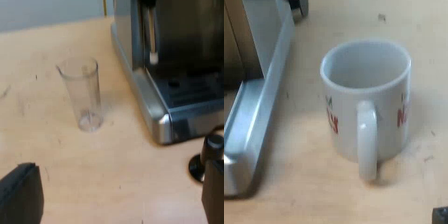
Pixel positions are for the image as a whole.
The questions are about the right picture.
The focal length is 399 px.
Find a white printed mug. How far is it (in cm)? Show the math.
Location: (350, 121)
Endpoints: (362, 41), (375, 178)
Size in the image = sqrt((375 - 362)^2 + (178 - 41)^2) = 138 px
Real size: about 13.4 cm
Distance from the camera = focal length * real size / size in the image = 399 * 13.4 / 138 = 38.7 cm
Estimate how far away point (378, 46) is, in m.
0.39
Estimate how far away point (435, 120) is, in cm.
43.2
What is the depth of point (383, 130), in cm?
36.7
